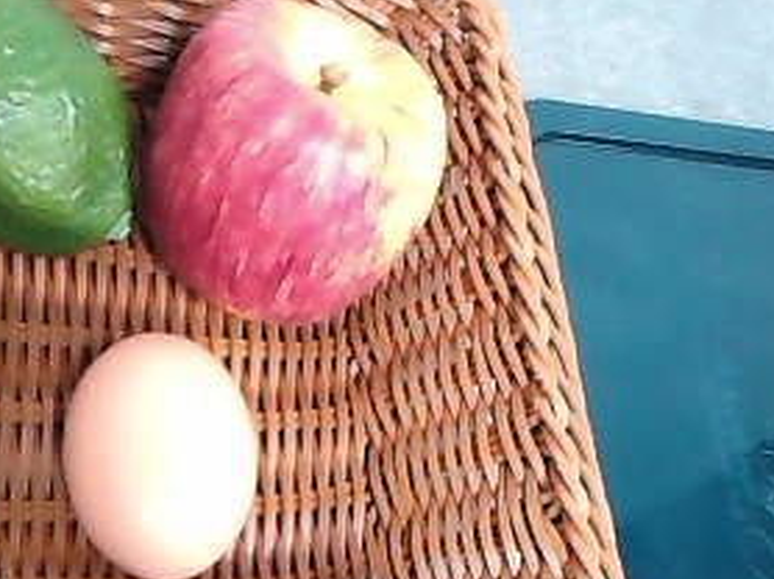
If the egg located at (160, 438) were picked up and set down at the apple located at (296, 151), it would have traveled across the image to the right.
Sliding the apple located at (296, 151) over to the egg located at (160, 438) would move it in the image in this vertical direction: down.
